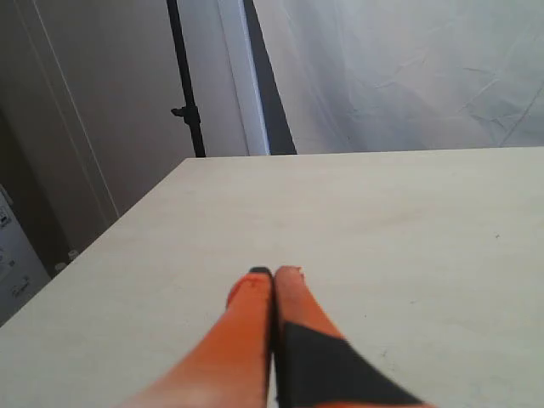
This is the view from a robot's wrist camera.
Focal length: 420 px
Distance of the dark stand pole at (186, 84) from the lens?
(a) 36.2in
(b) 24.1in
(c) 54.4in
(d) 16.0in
(a) 36.2in

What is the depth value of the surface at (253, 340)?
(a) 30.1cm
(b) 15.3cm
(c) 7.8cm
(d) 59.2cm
(c) 7.8cm

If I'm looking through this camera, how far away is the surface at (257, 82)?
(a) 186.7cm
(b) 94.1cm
(b) 94.1cm

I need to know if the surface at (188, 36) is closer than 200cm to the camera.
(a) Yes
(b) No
(a) Yes

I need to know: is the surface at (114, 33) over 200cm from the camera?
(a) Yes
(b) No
(b) No

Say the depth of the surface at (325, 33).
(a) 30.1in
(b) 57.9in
(a) 30.1in

